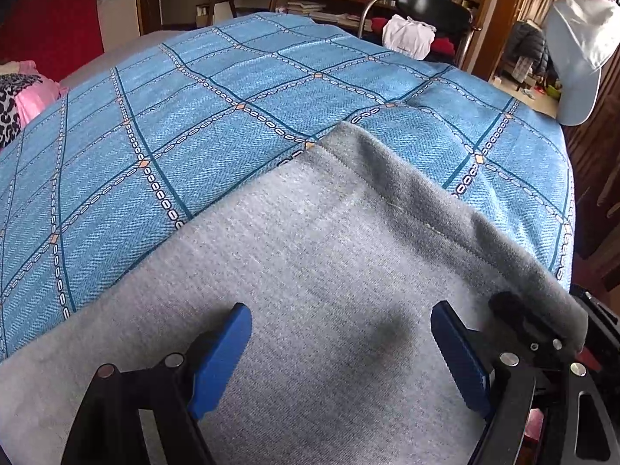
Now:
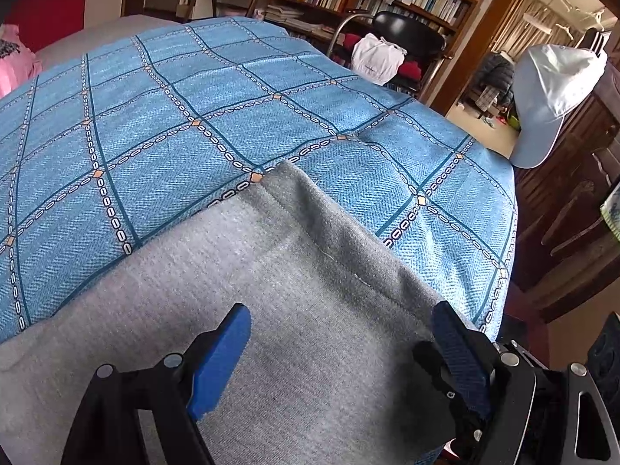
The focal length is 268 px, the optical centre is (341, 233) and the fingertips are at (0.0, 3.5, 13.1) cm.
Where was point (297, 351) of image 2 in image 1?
[373, 309]
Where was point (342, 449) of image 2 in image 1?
[423, 421]
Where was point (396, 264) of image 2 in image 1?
[468, 210]
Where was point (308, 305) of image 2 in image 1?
[380, 260]
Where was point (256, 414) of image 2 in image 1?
[327, 383]
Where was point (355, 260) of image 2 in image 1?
[427, 207]
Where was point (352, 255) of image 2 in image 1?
[423, 203]
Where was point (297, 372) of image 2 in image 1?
[373, 333]
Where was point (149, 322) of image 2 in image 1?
[205, 290]
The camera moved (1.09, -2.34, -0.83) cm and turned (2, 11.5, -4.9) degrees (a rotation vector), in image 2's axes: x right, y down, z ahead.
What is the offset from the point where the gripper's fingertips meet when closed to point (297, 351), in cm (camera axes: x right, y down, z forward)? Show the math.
Same point in image 1: (373, 309)
Lens distortion: too large to triangulate
Depth by eye ≈ 14.2 cm
Right of the camera ≈ -2.5 cm
Down from the camera ≈ 6.8 cm
Offset = (right, down, depth) - fingertips = (-2.5, 6.8, 14.2) - (0.0, 3.5, 13.1) = (-2.5, 3.3, 1.1) cm
Between the fingers? no
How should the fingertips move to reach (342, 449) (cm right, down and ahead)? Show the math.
Same point in image 1: (423, 421)
Lens distortion: too large to triangulate
Depth by eye ≈ 11.7 cm
Right of the camera ≈ 0.1 cm
Down from the camera ≈ 12.5 cm
Offset = (right, down, depth) - fingertips = (0.1, 12.5, 11.7) - (0.0, 3.5, 13.1) = (0.1, 9.0, -1.4) cm
Between the fingers? no
